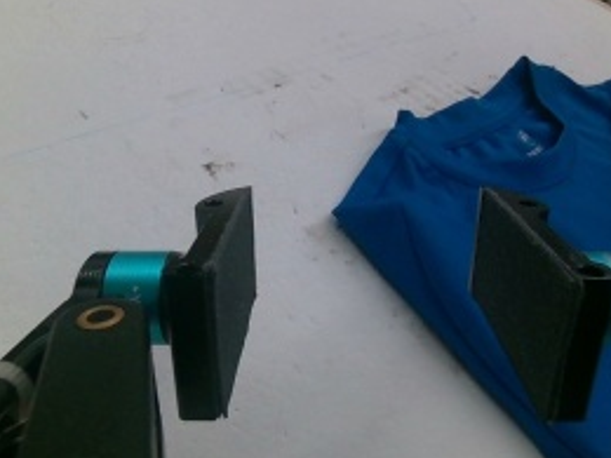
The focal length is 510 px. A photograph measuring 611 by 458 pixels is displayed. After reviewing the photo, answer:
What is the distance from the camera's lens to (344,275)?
18.5cm

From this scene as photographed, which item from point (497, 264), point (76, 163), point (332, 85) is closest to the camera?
point (497, 264)

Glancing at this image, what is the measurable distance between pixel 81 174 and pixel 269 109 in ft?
0.306

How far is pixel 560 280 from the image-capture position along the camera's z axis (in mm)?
79

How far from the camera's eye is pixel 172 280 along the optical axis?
7.9 cm

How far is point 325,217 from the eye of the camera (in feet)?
0.667

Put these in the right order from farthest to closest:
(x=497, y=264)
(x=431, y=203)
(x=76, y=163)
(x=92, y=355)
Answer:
(x=431, y=203)
(x=76, y=163)
(x=497, y=264)
(x=92, y=355)

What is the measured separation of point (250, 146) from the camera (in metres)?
0.222

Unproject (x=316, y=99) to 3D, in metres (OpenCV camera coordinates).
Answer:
(0.005, -0.066, 0.260)

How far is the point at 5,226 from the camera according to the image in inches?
6.58

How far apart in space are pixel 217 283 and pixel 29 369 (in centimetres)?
2.8

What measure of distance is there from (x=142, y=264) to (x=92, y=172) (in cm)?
12.2

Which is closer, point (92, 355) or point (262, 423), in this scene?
point (92, 355)

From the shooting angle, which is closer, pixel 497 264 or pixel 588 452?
pixel 497 264

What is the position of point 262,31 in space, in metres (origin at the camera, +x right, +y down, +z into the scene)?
(-0.025, -0.115, 0.296)

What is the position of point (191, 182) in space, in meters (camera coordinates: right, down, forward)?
(-0.044, -0.018, 0.200)

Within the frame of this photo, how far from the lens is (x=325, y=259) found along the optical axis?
18.8 centimetres

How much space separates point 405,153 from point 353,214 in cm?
5.1

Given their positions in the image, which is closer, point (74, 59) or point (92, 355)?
point (92, 355)

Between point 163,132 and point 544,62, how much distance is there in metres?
0.289

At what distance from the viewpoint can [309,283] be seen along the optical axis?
0.587 ft

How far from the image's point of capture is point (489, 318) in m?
0.107

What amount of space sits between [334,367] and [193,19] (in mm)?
219
